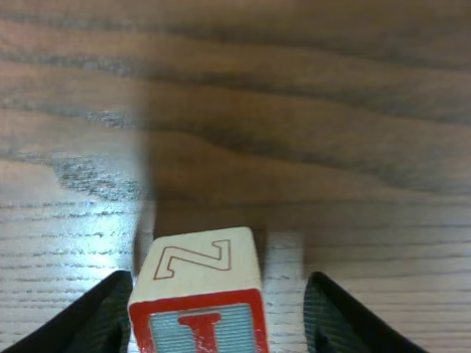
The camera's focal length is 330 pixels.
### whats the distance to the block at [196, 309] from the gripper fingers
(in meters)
about 0.03 m

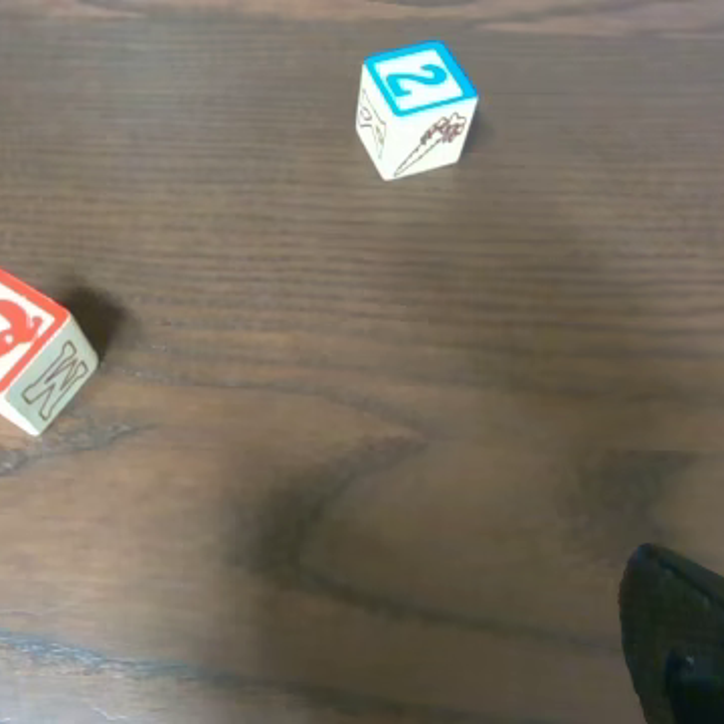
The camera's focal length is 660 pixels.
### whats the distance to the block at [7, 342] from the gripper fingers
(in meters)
about 0.11 m

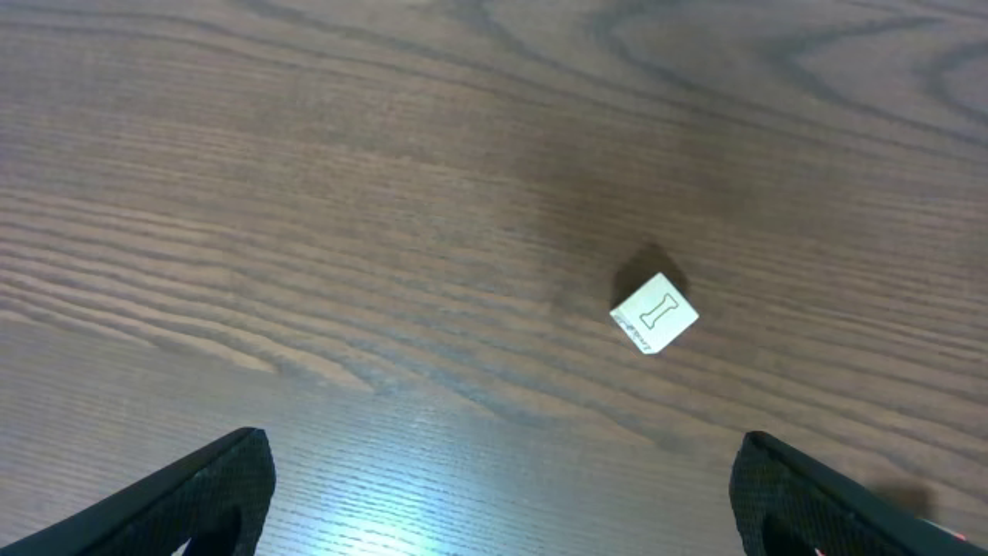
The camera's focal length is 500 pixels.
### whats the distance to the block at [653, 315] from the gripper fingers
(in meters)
about 0.18 m

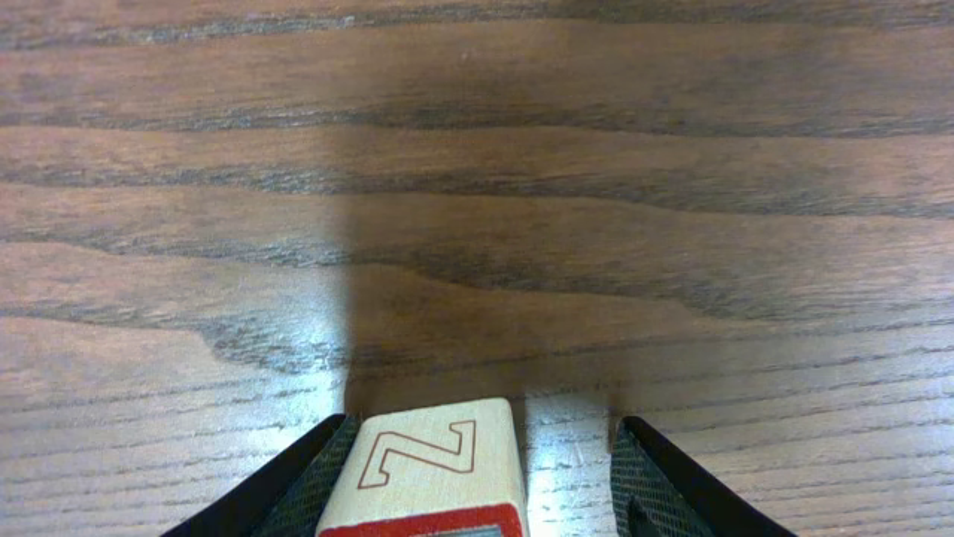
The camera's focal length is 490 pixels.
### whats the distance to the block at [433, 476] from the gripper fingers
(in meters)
about 0.02 m

